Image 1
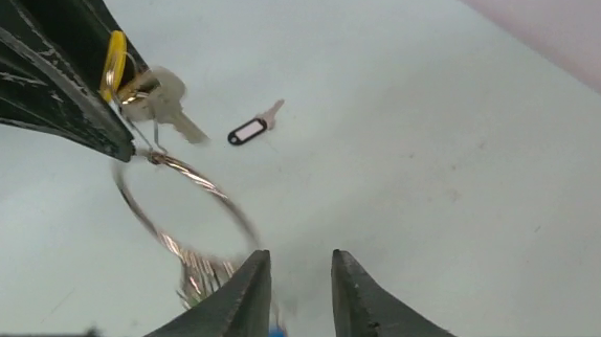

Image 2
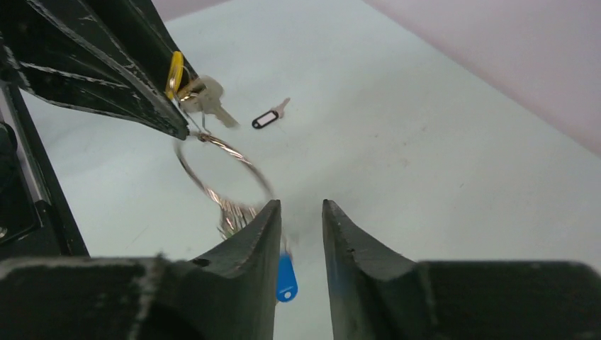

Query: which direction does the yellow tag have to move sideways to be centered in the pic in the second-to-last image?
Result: right
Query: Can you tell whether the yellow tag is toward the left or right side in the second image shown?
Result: left
